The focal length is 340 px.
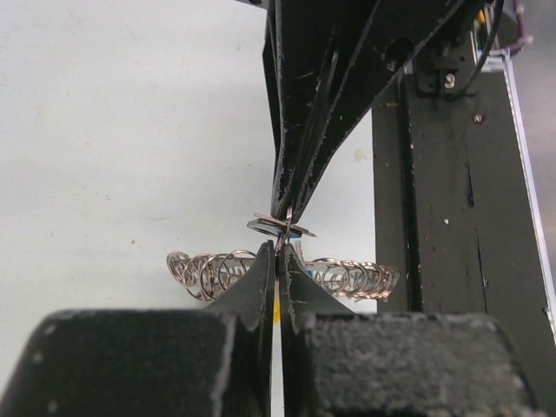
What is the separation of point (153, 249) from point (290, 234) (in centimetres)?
22.7

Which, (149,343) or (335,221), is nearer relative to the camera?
(149,343)

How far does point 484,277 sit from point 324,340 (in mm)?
354

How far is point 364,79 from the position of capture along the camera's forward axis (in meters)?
0.104

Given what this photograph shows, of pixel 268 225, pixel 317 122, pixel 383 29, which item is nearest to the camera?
pixel 383 29

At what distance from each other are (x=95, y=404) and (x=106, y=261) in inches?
13.56

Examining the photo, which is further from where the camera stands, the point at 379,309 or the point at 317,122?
the point at 379,309

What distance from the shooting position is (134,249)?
0.338 m

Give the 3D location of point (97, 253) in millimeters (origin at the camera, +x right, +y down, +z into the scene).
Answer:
(-184, 42, 338)

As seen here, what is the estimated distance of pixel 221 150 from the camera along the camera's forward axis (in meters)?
0.374

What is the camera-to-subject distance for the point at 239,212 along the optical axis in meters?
0.350

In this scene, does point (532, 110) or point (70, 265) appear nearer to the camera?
point (70, 265)

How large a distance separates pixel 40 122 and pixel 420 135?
0.437 m

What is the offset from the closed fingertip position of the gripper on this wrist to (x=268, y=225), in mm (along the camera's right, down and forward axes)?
(-4, -11, 0)

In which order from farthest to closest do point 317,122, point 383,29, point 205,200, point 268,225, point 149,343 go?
1. point 205,200
2. point 268,225
3. point 317,122
4. point 383,29
5. point 149,343

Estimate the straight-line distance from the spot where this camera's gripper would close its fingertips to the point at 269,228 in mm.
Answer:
11

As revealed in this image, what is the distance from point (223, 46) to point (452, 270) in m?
0.367

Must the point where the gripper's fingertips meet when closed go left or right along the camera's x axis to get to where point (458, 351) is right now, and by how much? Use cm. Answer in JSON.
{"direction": "right", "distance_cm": 1.9}

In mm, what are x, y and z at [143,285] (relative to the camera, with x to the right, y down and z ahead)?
(-132, 72, 326)

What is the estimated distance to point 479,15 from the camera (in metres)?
0.425

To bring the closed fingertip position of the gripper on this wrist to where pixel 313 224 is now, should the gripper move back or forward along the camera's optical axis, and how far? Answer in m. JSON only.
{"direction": "forward", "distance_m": 0.198}

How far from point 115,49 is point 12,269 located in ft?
0.928

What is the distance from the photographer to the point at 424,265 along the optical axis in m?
0.332

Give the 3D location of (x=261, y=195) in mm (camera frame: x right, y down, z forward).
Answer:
(-20, -17, 357)

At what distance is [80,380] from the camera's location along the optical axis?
0.031 m

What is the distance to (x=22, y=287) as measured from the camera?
32.6cm

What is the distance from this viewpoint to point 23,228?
13.66 inches
